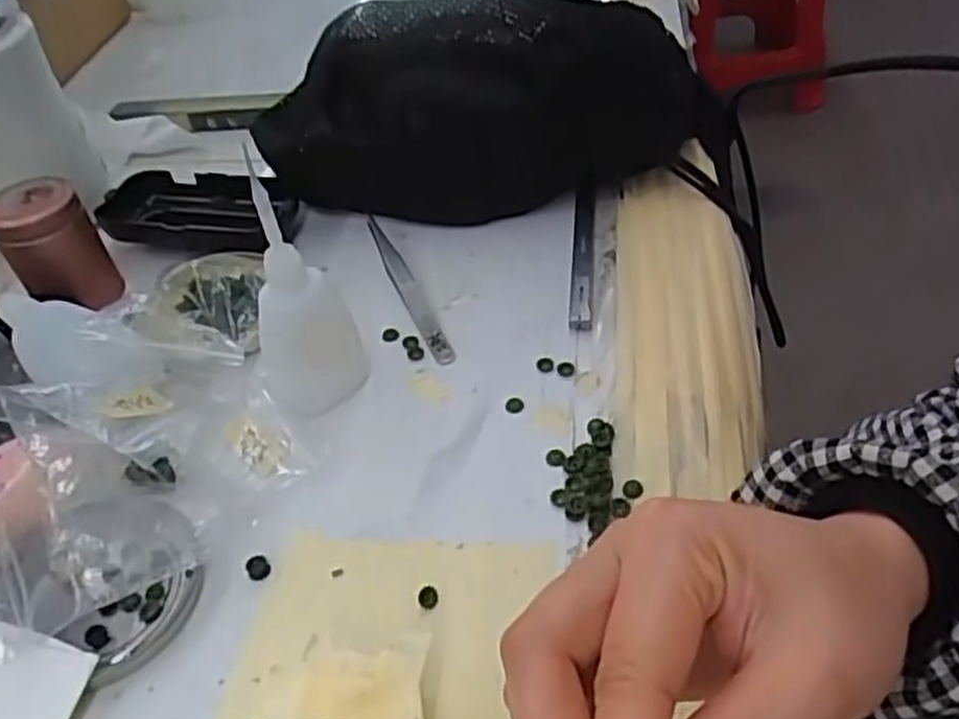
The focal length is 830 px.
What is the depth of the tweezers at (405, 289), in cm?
44.4
